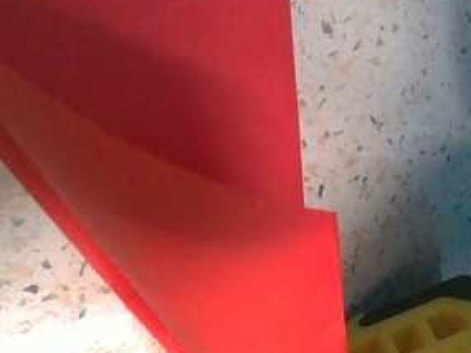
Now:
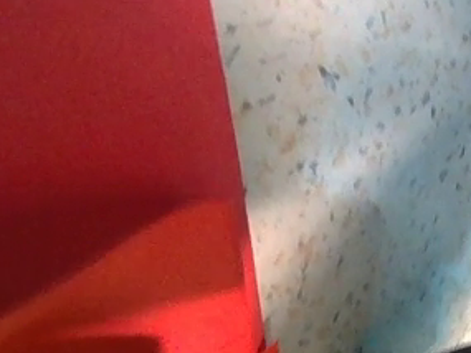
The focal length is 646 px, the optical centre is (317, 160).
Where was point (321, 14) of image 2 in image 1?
[373, 84]
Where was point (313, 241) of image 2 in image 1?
[362, 232]
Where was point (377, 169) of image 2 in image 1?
[407, 191]
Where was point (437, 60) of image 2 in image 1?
[450, 122]
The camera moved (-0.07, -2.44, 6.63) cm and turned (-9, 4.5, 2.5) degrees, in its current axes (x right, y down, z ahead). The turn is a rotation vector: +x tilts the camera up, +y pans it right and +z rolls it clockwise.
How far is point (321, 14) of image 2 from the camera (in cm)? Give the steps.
In image 1: (373, 84)
Lens distortion: small
With the camera's turn undone = (373, 84) rotated by (9, -4.5, -2.5) degrees = (317, -23)
Disparity in y = -23 - 14 = -37 px
Pixels from centre = -23 - 160 = -183 px
Depth = (focal length · move down - pixels from centre · move ahead) / disparity = (646 · (-2.44) - (-183) · 6.63) / (-37) = (-1576.24 - (-1213.29)) / (-37) = -362.95 / (-37) = 9.8 cm
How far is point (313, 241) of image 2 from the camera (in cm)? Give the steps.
In image 1: (362, 232)
Lens distortion: small
With the camera's turn undone = (362, 232) rotated by (9, -4.5, -2.5) degrees = (312, 129)
Disparity in y = 129 - 241 = -112 px
Pixels from centre = 129 - 160 = -31 px
Depth = (focal length · move down - pixels from centre · move ahead) / disparity = (646 · (-2.44) - (-31) · 6.63) / (-112) = (-1576.24 - (-205.53)) / (-112) = -1370.71 / (-112) = 12.2 cm
